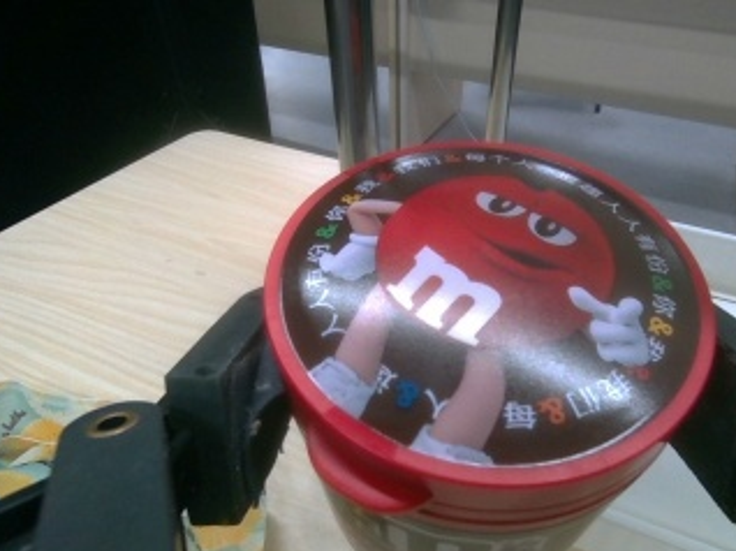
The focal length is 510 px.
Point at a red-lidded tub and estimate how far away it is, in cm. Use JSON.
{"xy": [487, 299], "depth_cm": 7.4}
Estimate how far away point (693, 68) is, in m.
1.278
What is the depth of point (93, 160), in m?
1.120
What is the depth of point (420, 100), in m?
1.678
